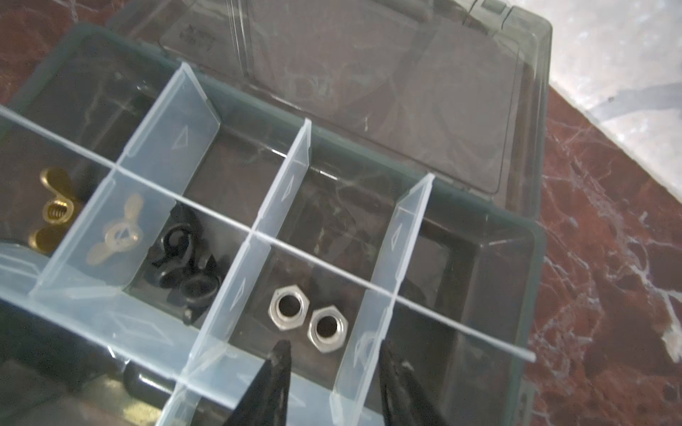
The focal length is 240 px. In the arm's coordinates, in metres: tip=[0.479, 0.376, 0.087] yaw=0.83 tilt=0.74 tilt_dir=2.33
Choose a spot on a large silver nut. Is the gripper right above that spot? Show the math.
Large silver nut: pixel (290, 304)
Going straight down, the gripper lands at: (323, 325)
Error right in the picture ≈ -0.022 m
Error up in the picture ≈ 0.012 m
Picture right, in the arm's axes = (cos(yaw), sin(yaw)) = (cos(0.83), sin(0.83)) = (0.675, 0.738)
Picture up, in the arm's axes = (-sin(yaw), cos(yaw)) = (-0.738, 0.675)
Move = error right · picture right + error up · picture up = -0.022 · (0.675, 0.738) + 0.012 · (-0.738, 0.675) = (-0.024, -0.008) m
New position = tip + move = (0.479, 0.376) + (-0.024, -0.008) = (0.455, 0.368) m
Length of the move = √((-0.024)² + (-0.008)²) = 0.025 m
Lined up (within 0.02 m)? 0.025 ≥ 0.02, so no
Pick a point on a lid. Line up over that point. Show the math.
Lid: pixel (425, 76)
Going straight down, the gripper lands at: (323, 325)
Error right in the picture ≈ 0.088 m
Error up in the picture ≈ 0.189 m
Picture right, in the arm's axes = (cos(yaw), sin(yaw)) = (cos(0.83), sin(0.83)) = (0.675, 0.738)
Picture up, in the arm's axes = (-sin(yaw), cos(yaw)) = (-0.738, 0.675)
Move = error right · picture right + error up · picture up = 0.088 · (0.675, 0.738) + 0.189 · (-0.738, 0.675) = (-0.080, 0.193) m
New position = tip + move = (0.479, 0.376) + (-0.080, 0.193) = (0.399, 0.569) m
Length of the move = √((-0.080)² + 0.193²) = 0.209 m
Lined up to begin with (within 0.02 m)? 0.209 ≥ 0.02, so no
